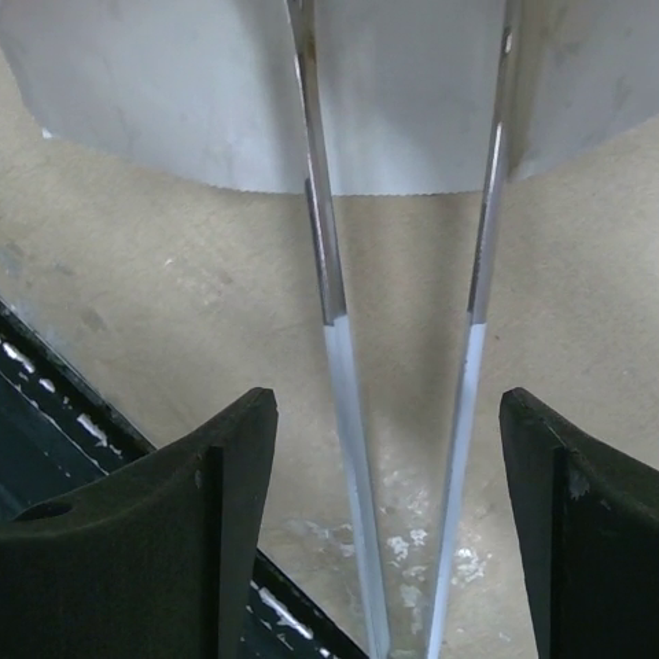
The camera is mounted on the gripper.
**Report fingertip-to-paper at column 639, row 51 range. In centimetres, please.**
12.9 cm

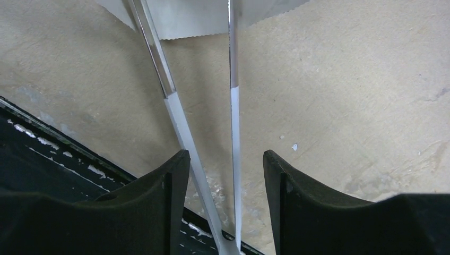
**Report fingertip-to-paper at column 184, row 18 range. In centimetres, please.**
9.7 cm

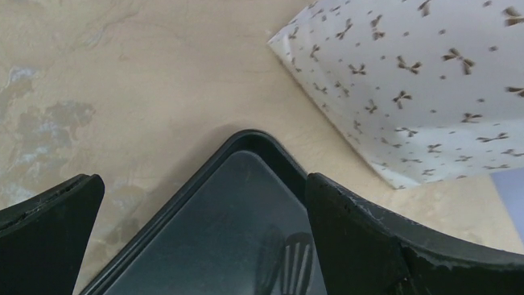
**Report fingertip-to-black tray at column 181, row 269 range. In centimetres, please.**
17.7 cm

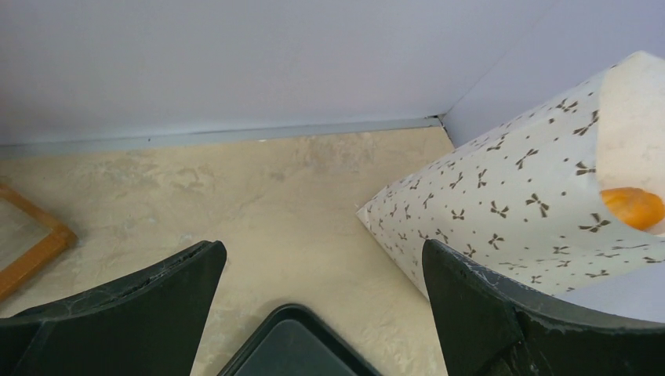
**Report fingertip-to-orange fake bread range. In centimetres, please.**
35.4 cm

